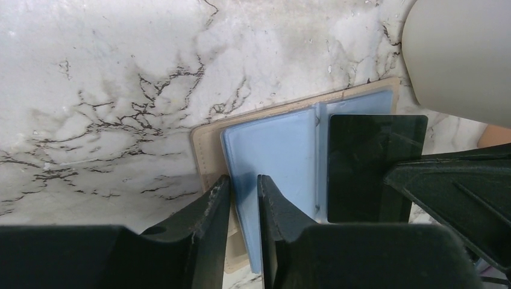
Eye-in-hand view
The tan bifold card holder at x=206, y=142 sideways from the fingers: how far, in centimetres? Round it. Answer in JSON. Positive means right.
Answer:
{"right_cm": -2}
